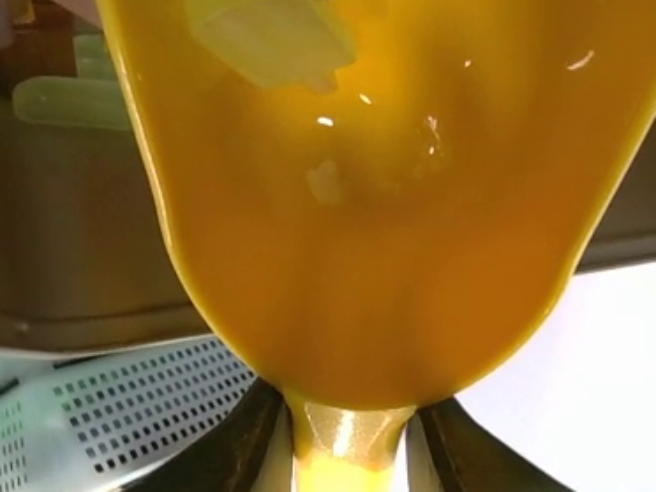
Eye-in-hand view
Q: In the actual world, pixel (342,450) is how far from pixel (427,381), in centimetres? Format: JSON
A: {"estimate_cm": 2.6}
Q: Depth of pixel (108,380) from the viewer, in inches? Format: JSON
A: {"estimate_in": 22.5}
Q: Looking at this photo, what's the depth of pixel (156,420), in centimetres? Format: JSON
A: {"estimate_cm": 56.8}
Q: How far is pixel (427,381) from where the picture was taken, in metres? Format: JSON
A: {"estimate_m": 0.118}
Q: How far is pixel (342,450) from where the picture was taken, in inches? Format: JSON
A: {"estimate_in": 5.2}
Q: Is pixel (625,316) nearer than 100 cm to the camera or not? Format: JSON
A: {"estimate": true}
